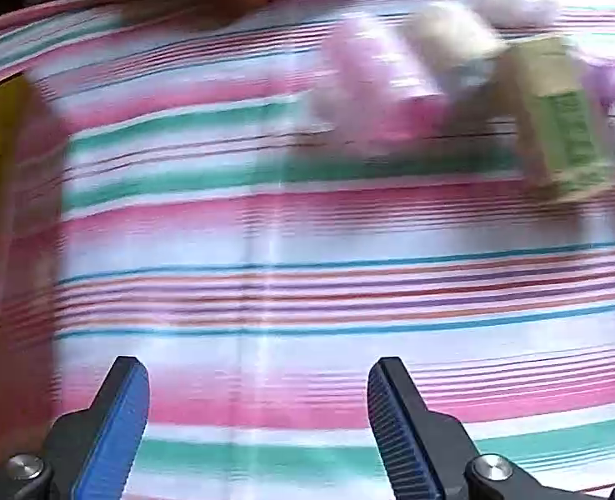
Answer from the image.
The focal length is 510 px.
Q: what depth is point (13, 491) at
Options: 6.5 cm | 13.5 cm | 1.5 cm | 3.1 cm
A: 6.5 cm
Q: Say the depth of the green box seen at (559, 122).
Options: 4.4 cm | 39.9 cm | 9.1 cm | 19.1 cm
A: 19.1 cm
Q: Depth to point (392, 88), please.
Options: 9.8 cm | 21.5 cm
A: 21.5 cm
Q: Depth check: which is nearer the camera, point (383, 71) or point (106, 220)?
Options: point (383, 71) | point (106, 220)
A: point (383, 71)
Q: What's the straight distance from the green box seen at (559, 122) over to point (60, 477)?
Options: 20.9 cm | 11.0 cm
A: 20.9 cm
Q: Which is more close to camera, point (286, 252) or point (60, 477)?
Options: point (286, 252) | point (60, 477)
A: point (60, 477)
